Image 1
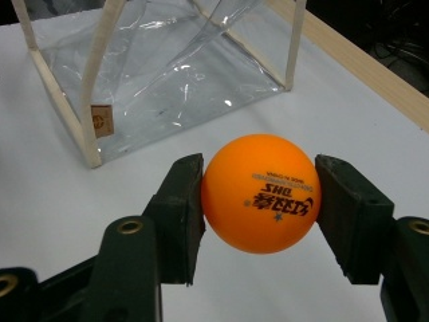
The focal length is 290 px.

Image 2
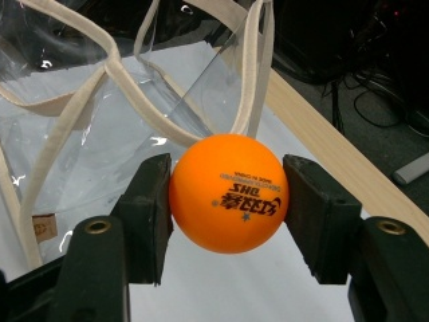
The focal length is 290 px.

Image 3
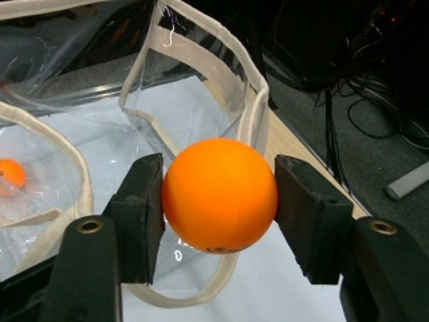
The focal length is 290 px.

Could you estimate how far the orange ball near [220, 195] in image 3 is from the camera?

8.5 cm

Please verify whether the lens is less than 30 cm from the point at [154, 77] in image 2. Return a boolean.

false

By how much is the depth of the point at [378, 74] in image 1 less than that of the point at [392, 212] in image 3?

80.5 cm

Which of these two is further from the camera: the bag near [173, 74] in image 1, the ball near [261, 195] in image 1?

the bag

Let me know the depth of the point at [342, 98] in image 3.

159.9 cm

